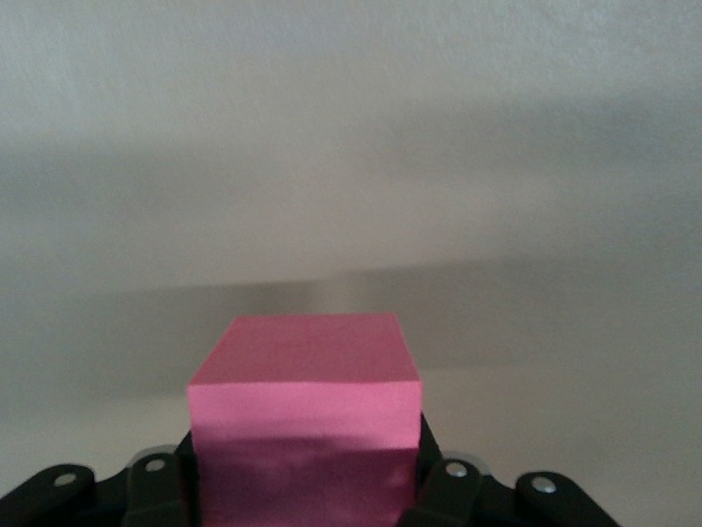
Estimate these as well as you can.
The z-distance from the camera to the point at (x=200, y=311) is 241 millimetres.
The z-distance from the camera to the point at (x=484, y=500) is 109 millimetres.
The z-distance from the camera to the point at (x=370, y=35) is 198 millimetres.
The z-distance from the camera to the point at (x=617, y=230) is 235 millimetres.
